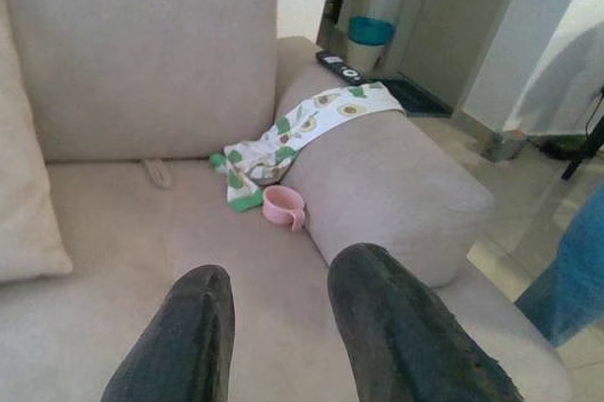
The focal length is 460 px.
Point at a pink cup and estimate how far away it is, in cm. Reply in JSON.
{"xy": [282, 206], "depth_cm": 83.2}
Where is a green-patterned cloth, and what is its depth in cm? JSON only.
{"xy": [312, 125], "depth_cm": 87.3}
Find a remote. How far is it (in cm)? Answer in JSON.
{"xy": [339, 61], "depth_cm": 99.3}
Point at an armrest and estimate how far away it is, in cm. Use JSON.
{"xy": [386, 178], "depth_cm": 72.7}
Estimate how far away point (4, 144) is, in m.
0.63
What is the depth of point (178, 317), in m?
0.07
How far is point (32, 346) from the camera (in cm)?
57.2
